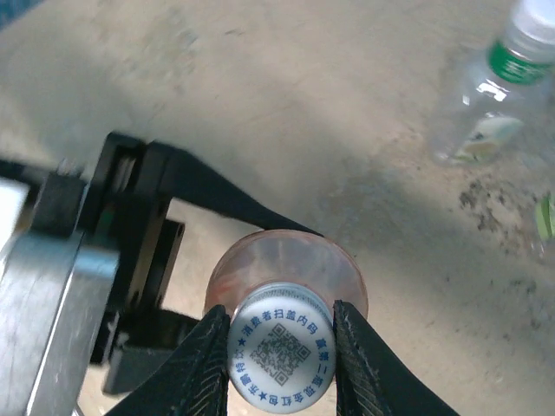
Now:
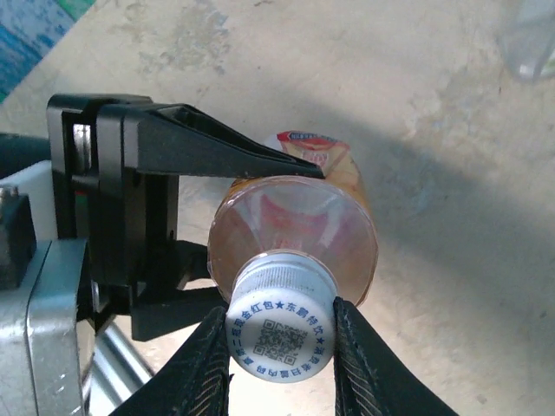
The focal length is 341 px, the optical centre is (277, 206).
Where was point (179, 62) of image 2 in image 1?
[141, 72]
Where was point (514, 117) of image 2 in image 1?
[424, 194]
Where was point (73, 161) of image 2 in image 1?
moved
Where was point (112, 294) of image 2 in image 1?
moved
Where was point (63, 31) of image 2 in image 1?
[27, 3]
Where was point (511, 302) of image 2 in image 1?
hidden
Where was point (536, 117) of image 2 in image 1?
[441, 198]
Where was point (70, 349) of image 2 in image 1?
moved
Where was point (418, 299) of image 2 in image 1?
hidden
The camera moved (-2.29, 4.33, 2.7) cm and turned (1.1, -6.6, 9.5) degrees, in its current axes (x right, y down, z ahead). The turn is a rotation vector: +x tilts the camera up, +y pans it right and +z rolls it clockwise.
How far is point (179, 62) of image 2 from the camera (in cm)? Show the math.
Same point in image 1: (141, 72)
Lens distortion: small
With the camera's turn undone = (141, 72) rotated by (-1.1, 6.6, -9.5) degrees = (167, 105)
Shift in y = 105 - 62 = 43 px
Pixels from centre = 105 - 206 = -101 px
Depth = (focal length * move down - pixels from centre * move ahead) / shift = (341 * 4.33 - (-101) * 2.7) / 43 = (1476.53 - (-272.7)) / 43 = 1749.23 / 43 = 40.7 cm
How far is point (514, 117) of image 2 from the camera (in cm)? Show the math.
Same point in image 1: (424, 194)
Lens distortion: small
With the camera's turn undone = (424, 194) rotated by (-1.1, 6.6, -9.5) degrees = (469, 171)
Shift in y = 171 - 117 = 54 px
Pixels from centre = 171 - 206 = -35 px
Depth = (focal length * move down - pixels from centre * move ahead) / shift = (341 * 4.33 - (-35) * 2.7) / 54 = (1476.53 - (-94.5)) / 54 = 1571.03 / 54 = 29.1 cm
